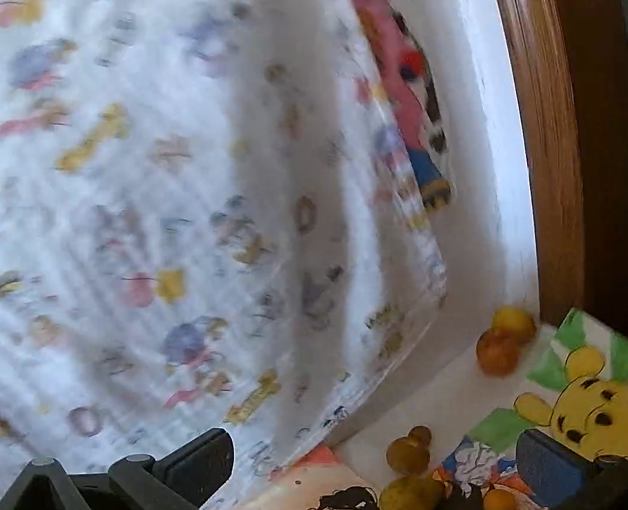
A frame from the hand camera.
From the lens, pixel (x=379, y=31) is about 42.8 centimetres away.
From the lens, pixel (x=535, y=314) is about 59.9 centimetres away.
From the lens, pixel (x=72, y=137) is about 30.9 centimetres away.
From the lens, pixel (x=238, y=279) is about 38.5 centimetres away.
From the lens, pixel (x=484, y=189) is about 56.3 centimetres away.
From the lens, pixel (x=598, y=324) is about 50.6 centimetres away.
